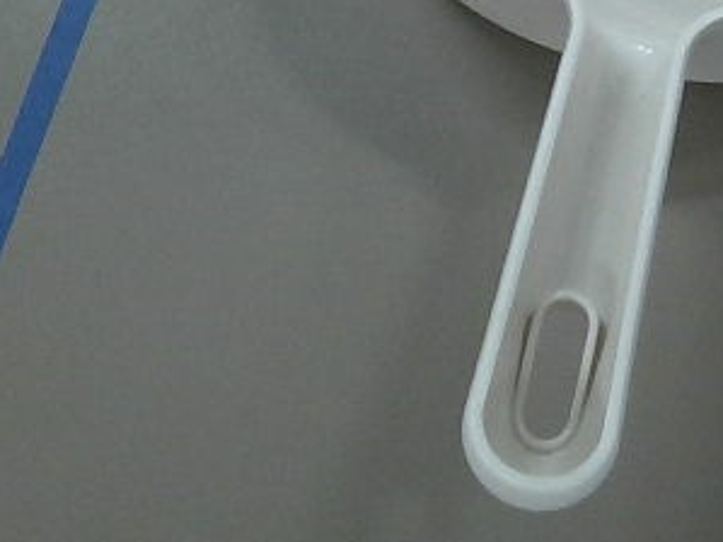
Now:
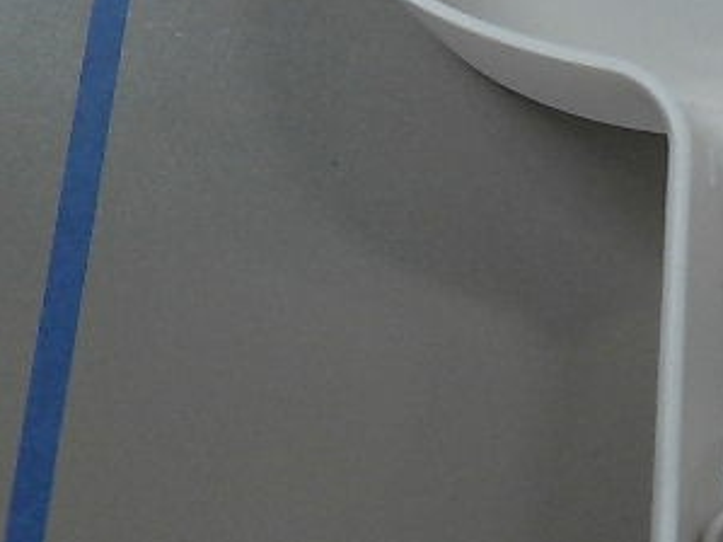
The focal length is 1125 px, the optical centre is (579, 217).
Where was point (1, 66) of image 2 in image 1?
out of view
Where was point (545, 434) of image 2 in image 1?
[427, 272]
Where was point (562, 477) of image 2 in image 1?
[434, 308]
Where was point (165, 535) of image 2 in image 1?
[95, 296]
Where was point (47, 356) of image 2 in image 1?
[21, 134]
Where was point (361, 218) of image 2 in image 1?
[310, 75]
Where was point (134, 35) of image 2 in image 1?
out of view
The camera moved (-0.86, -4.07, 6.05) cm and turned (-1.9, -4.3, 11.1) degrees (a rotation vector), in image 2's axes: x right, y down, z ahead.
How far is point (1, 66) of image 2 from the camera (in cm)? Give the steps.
In image 1: out of view, so can't triangulate
Depth by eye ≈ 30.1 cm
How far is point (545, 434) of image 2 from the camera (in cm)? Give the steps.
In image 1: (427, 272)
Lens distortion: small
Corrected for the turn = (427, 272) rotated by (1.9, 4.3, -11.1) degrees = (522, 254)
Shift in y = 254 − 434 = -180 px
Pixels from centre = 254 − 217 = 37 px
Depth = (focal length × move down − pixels from centre × move ahead) / shift = (1125 × (-4.07) − 37 × 6.05) / (-180) = (-4578.75 − 223.85) / (-180) = -4802.6 / (-180) = 26.7 cm
